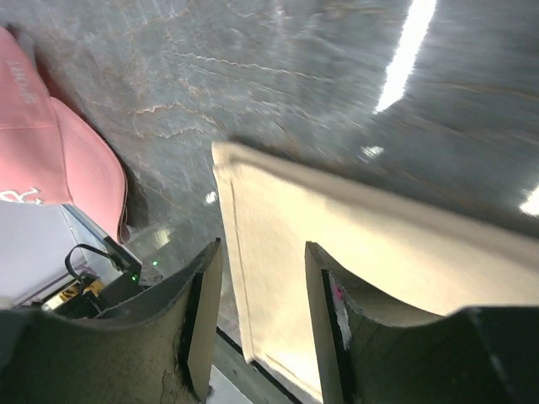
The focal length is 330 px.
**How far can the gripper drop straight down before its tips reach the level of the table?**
5.5 cm

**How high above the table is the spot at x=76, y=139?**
1.9 cm

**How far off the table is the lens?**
13.3 cm

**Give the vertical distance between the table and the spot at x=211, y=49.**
0.0 cm

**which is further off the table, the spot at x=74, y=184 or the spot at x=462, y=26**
The spot at x=74, y=184

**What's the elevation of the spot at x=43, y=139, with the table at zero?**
4.3 cm

